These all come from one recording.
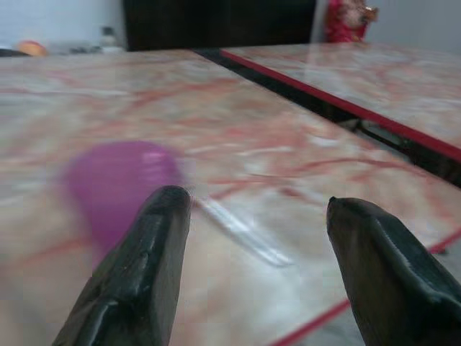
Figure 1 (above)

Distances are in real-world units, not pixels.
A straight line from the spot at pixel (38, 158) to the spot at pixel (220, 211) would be 0.235 m long.
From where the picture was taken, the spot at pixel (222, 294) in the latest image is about 0.208 m away.
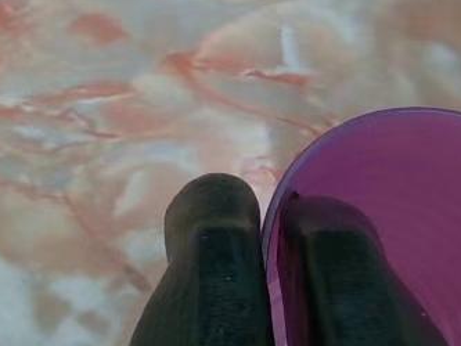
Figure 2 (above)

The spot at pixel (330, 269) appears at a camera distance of 0.071 m.
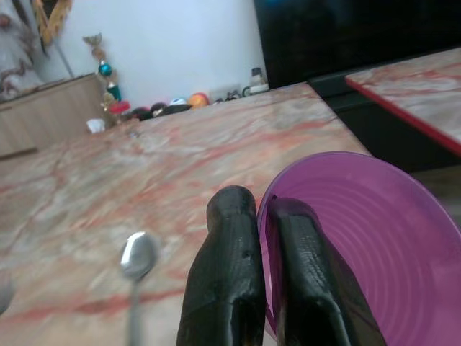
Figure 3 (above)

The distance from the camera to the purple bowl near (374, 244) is 0.124 m.
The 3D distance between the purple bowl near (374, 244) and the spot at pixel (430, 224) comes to 0.024 m.
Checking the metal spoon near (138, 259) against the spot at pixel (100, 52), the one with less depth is the metal spoon near (138, 259).
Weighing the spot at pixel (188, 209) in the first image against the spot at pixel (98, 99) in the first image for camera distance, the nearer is the spot at pixel (188, 209) in the first image.
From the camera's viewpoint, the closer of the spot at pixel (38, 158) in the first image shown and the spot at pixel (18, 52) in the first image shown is the spot at pixel (38, 158) in the first image shown.
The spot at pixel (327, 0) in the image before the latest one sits 0.291 m from the camera.
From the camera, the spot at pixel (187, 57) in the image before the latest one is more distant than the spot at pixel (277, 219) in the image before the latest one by 0.162 m.
